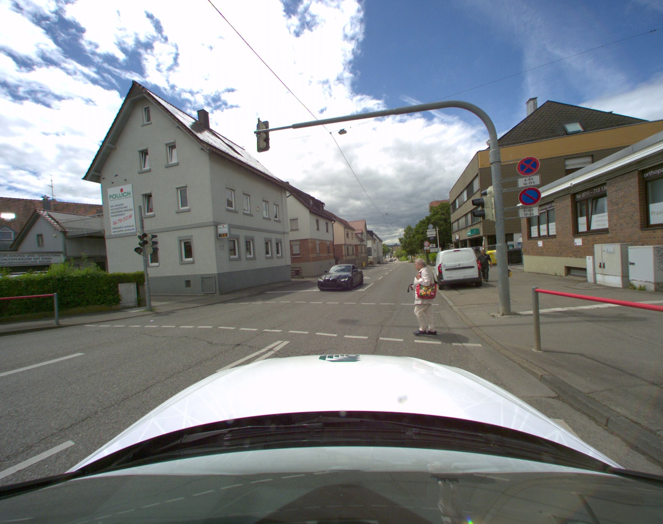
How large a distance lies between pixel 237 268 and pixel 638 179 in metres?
18.2

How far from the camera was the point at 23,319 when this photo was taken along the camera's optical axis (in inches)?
344

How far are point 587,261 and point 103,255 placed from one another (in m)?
30.8

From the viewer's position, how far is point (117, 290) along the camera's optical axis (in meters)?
10.6

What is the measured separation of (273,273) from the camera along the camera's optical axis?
20172 mm

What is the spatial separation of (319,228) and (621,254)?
86.5 feet

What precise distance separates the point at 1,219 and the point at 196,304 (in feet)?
142

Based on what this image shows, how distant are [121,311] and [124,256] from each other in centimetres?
857

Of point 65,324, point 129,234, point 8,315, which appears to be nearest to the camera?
point 65,324

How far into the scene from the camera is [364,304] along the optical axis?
29.0ft

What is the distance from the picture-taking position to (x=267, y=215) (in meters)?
20.1

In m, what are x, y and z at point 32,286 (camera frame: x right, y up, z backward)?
(-11.01, -0.94, -8.98)

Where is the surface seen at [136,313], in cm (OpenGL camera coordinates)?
(-787, -204, -977)

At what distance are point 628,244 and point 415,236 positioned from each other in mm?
39141

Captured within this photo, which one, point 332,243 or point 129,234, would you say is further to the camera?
point 332,243

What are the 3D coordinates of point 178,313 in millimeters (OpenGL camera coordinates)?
(-5902, -1973, -9293)

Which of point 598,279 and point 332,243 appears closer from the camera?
point 598,279

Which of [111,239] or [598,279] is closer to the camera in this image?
[598,279]

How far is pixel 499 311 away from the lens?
6084 mm

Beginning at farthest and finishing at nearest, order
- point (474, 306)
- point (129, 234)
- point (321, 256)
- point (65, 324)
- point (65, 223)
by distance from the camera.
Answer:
point (321, 256) > point (65, 223) > point (129, 234) > point (65, 324) > point (474, 306)

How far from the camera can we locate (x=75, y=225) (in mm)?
17821

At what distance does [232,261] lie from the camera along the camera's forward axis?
1570 centimetres

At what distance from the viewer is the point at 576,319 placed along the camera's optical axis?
16.1ft
